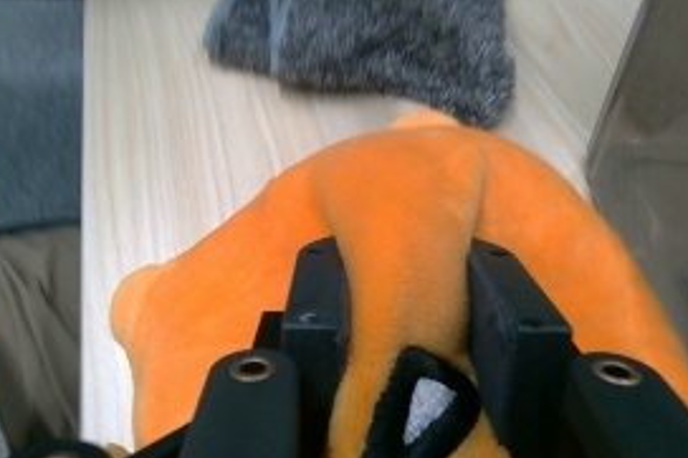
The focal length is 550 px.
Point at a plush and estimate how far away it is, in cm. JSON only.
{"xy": [416, 188], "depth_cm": 11.6}
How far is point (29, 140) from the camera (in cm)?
116.3
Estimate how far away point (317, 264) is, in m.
0.094
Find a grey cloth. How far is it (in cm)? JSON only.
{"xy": [370, 13], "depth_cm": 24.8}
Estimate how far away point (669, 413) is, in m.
0.062
